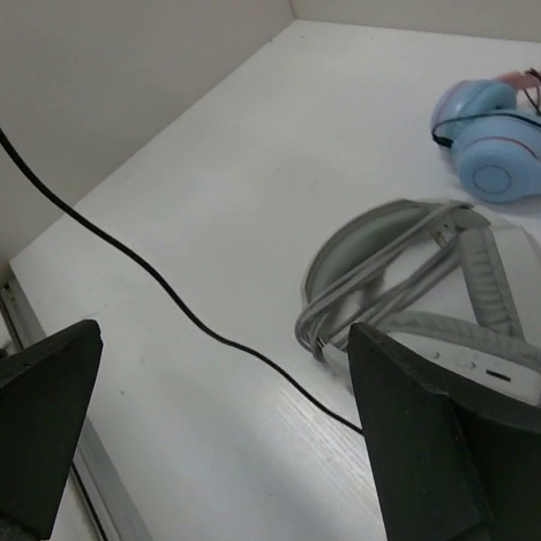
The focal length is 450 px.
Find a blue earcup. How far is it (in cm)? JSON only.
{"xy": [504, 156], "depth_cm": 38.8}
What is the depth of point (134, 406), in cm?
47.3
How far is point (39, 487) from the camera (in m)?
0.10
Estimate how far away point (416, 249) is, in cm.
44.4
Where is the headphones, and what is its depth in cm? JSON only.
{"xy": [504, 352], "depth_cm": 27.6}
